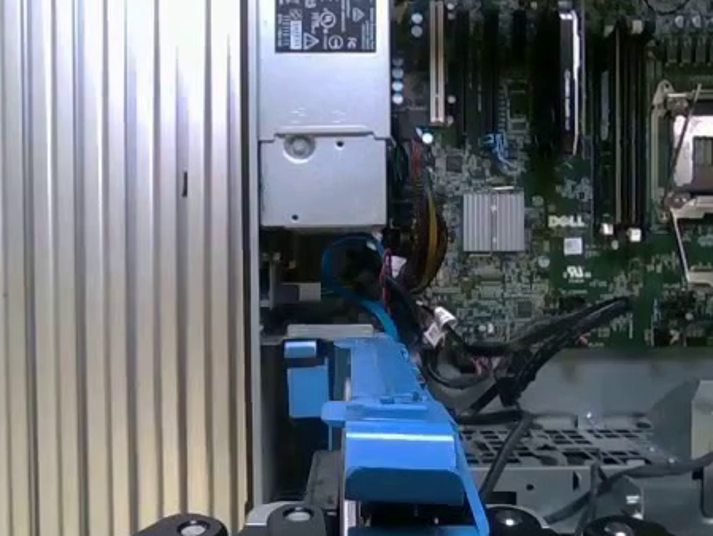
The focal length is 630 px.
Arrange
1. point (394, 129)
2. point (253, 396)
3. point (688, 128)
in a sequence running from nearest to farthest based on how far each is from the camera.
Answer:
point (253, 396) → point (394, 129) → point (688, 128)

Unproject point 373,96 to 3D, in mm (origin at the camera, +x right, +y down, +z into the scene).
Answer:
(8, -85, 312)

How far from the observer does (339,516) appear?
122mm

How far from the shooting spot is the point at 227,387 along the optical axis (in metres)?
0.474

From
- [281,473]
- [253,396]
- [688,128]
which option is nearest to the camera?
[253,396]

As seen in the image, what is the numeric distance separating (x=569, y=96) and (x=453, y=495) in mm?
333

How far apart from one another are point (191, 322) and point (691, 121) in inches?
15.59

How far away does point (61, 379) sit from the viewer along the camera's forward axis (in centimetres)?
47.1

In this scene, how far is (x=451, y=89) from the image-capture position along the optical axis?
1.491ft

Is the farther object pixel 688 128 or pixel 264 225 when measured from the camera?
pixel 688 128

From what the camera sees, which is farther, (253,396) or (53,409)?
(53,409)

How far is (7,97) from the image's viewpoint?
46.8 cm

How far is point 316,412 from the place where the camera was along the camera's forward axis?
323 mm

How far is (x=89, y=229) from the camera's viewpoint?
18.52 inches

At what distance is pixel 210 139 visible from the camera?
0.476 metres

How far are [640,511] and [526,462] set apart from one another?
8.3 centimetres

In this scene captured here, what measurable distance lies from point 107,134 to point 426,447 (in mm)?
432

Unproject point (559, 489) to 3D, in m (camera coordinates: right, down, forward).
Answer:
(0.125, 0.136, 0.386)

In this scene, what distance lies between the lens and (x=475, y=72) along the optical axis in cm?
45.6

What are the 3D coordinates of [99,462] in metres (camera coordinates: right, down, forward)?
(-0.199, 0.150, 0.473)

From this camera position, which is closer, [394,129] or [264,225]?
[264,225]

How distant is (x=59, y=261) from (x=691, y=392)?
44.8cm

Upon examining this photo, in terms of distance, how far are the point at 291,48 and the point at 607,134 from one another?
0.248m
